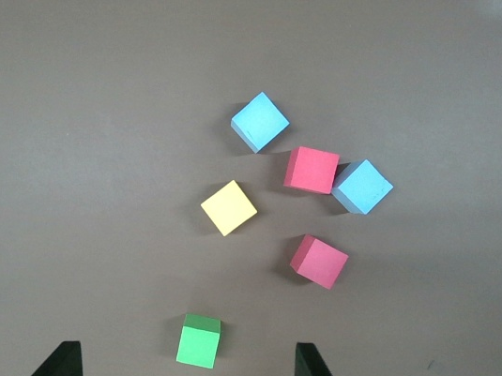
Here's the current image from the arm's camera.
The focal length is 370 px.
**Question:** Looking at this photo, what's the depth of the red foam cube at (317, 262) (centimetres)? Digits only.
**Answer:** 55.2

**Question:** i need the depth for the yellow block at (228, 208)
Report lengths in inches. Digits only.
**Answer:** 21.5

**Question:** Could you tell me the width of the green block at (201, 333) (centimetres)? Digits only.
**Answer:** 5.7

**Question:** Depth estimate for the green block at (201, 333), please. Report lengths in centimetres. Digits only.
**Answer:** 56.9

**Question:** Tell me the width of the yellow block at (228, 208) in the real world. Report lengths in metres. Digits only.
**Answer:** 0.062

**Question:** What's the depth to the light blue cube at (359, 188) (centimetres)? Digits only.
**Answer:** 54.1

